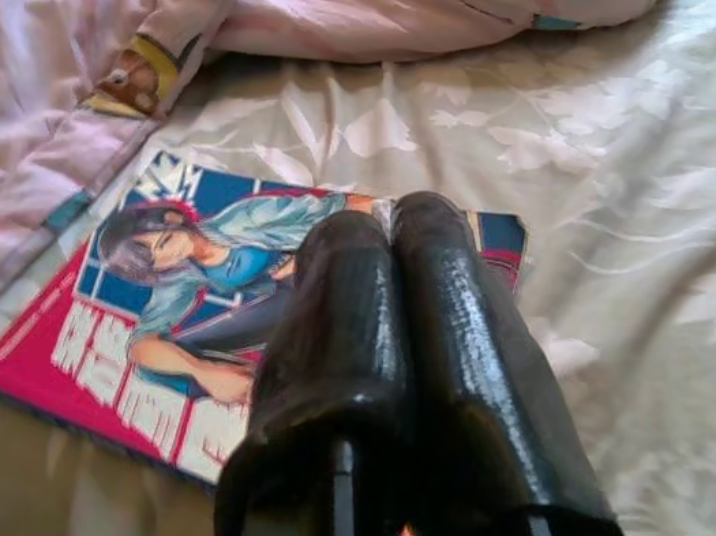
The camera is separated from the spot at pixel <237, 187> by 11.8 in.
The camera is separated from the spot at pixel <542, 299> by 9.4 in.
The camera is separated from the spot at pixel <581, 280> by 9.6 in.
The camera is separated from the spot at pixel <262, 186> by 11.8 in.
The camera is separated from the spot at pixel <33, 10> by 14.2 in.
